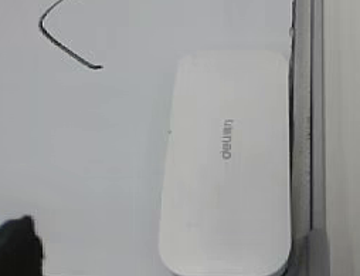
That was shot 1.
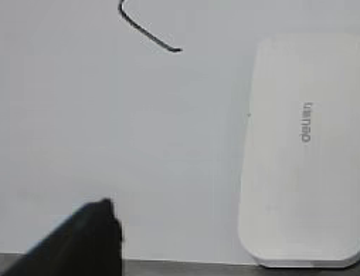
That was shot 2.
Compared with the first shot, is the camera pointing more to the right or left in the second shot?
Left.
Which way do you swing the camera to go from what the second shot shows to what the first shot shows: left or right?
Right.
